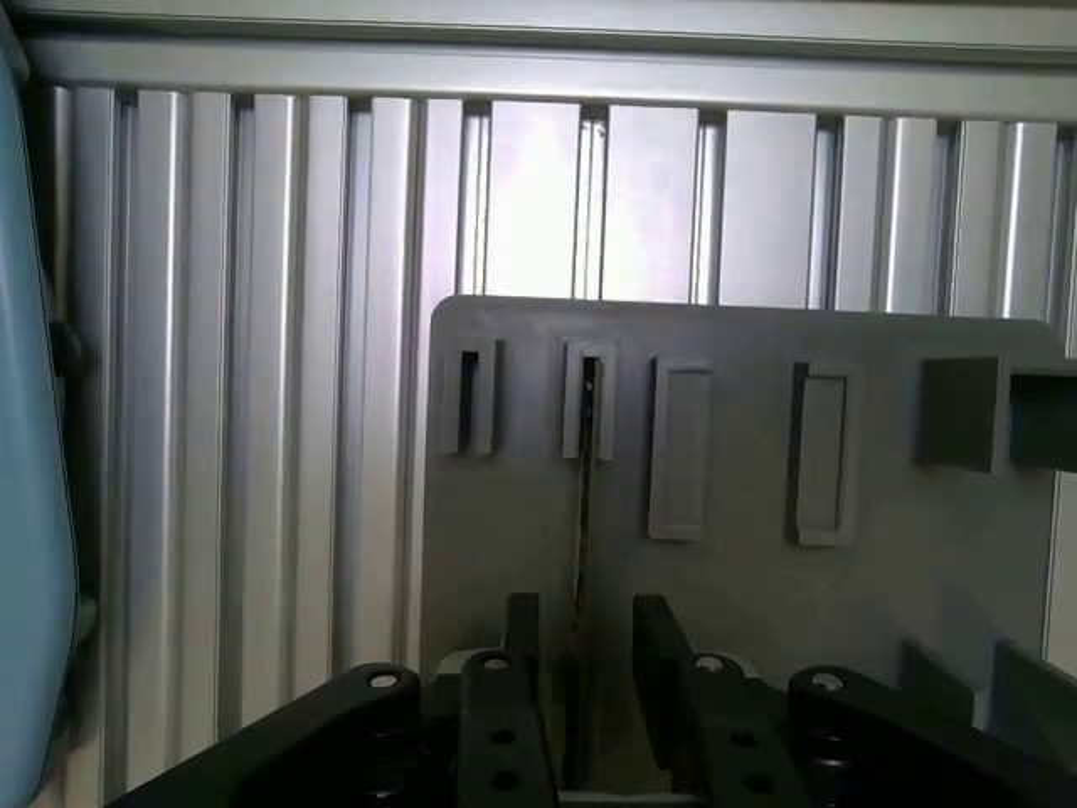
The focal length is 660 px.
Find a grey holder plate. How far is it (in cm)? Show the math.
Position in the image: (764, 495)
Edges: (425, 535), (1049, 562)
Apparent size = √((1049 − 425)² + (562 − 535)²) = 625 px
Physical size ≈ 20.8 cm
Depth = focal length × physical size / apparent size = 660 × 20.8 / 625 = 22.0 cm
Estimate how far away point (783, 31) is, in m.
0.218
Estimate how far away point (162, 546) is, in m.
0.229
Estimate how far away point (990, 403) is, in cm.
18.1
